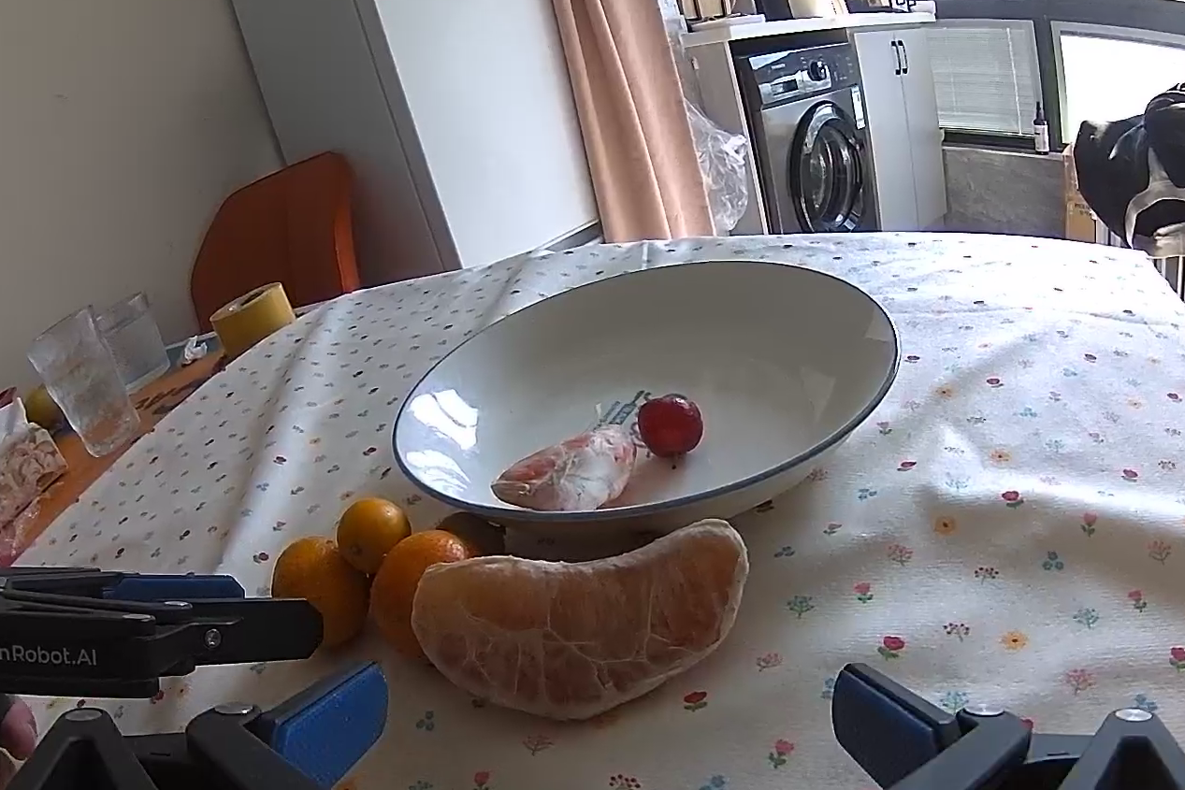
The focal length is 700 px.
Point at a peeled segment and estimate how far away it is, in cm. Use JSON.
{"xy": [585, 619], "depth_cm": 18.2}
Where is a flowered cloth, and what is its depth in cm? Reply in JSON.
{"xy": [1053, 462], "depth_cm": 21.6}
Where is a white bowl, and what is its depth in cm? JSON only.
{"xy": [772, 331], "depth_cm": 30.7}
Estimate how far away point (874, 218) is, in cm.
191.9
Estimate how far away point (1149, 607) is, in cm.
15.8
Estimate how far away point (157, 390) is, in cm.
62.6
